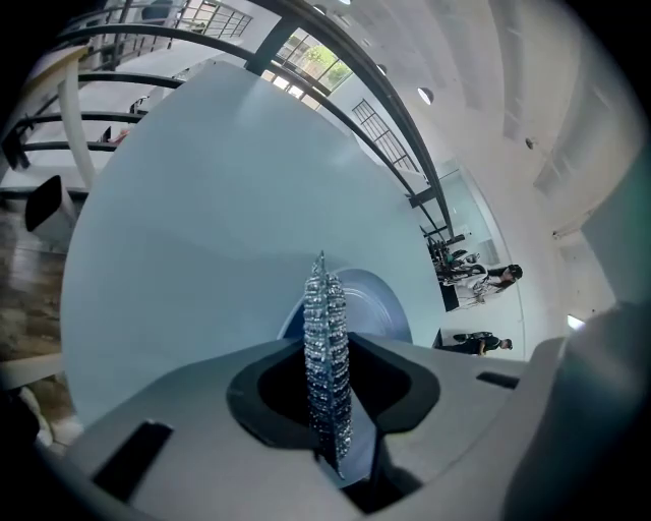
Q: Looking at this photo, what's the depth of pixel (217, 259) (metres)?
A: 0.108
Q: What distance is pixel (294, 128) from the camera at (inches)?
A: 10.4
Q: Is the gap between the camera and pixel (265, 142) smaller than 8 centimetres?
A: no
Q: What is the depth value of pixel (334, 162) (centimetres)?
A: 33.1
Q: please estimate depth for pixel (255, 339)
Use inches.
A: 4.2
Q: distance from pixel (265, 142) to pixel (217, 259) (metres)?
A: 0.196
